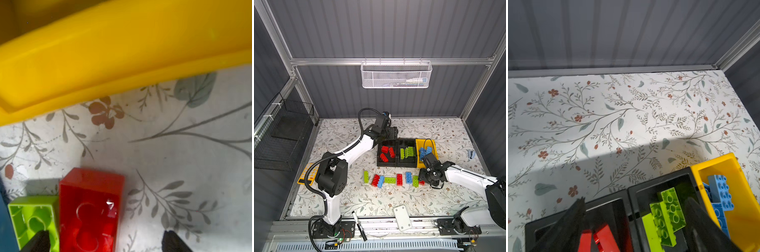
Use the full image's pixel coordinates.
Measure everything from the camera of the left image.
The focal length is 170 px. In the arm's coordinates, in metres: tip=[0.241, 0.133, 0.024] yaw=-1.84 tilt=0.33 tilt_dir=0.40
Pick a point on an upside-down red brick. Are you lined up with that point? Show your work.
Upside-down red brick: pixel (87, 225)
Going straight down, the gripper lands at: (108, 240)
Error right in the image ~ -0.010 m
Error up in the image ~ 0.012 m
Image right, in the arm's axes = (cos(yaw), sin(yaw)) = (cos(-1.84), sin(-1.84)) = (-0.266, -0.964)
Image up, in the arm's axes = (-sin(yaw), cos(yaw)) = (0.964, -0.266)
Move = error right * image right + error up * image up = -0.010 * (-0.266, -0.964) + 0.012 * (0.964, -0.266) = (0.014, 0.006) m
New position = tip + move = (0.241, 0.133) + (0.014, 0.006) = (0.255, 0.139) m
Length of the move = sqrt(0.014**2 + 0.006**2) = 0.015 m
Lined up (within 0.02 m)? 0.015 < 0.02, so yes
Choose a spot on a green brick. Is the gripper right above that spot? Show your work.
Green brick: pixel (32, 215)
Going straight down, the gripper lands at: (108, 240)
Error right in the image ~ -0.052 m
Error up in the image ~ 0.004 m
Image right, in the arm's axes = (cos(yaw), sin(yaw)) = (cos(-1.84), sin(-1.84)) = (-0.266, -0.964)
Image up, in the arm's axes = (-sin(yaw), cos(yaw)) = (0.964, -0.266)
Move = error right * image right + error up * image up = -0.052 * (-0.266, -0.964) + 0.004 * (0.964, -0.266) = (0.018, 0.049) m
New position = tip + move = (0.241, 0.133) + (0.018, 0.049) = (0.259, 0.182) m
Length of the move = sqrt(0.018**2 + 0.049**2) = 0.052 m
Lined up (within 0.02 m)? 0.052 >= 0.02, so no
